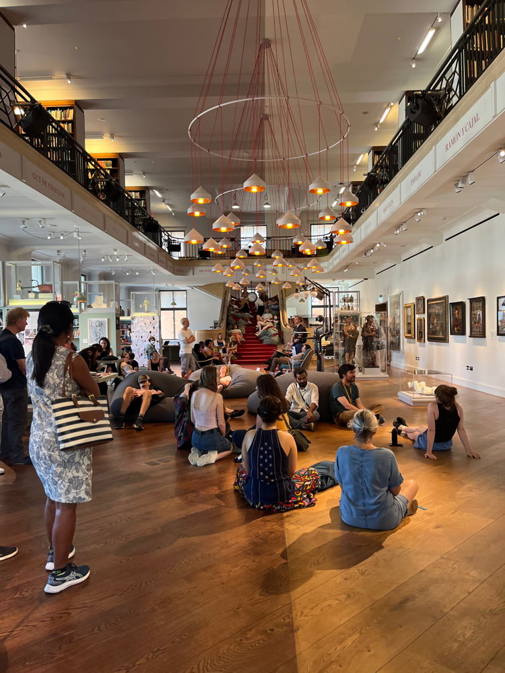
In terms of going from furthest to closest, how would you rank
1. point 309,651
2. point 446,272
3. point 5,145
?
point 446,272, point 5,145, point 309,651

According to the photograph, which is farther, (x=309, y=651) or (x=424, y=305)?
(x=424, y=305)

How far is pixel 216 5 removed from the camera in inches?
324

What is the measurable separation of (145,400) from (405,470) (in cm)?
422

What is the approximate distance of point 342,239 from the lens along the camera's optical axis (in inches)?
296

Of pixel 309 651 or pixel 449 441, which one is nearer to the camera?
pixel 309 651

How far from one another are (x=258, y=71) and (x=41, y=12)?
13.2 feet

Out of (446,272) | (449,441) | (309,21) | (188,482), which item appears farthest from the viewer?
(446,272)

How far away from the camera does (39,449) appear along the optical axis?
9.29 feet

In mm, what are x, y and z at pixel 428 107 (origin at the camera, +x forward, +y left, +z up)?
(8508, -3050, 3971)

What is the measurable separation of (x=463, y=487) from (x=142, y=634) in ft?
10.8

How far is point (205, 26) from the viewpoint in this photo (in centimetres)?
916

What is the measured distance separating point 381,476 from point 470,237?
385 inches

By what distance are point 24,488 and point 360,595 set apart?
3.45 m

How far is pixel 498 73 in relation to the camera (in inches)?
230

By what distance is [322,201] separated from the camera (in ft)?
80.2

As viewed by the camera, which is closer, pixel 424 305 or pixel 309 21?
pixel 309 21

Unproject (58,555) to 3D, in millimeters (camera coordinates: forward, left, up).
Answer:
(2908, 1150, -1298)

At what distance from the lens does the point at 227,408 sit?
8.58 metres

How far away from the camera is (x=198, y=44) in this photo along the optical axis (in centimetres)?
976

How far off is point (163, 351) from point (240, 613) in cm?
1658

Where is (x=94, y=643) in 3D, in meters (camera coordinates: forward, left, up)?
(2.40, 0.77, -1.50)

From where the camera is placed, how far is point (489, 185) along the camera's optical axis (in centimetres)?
877
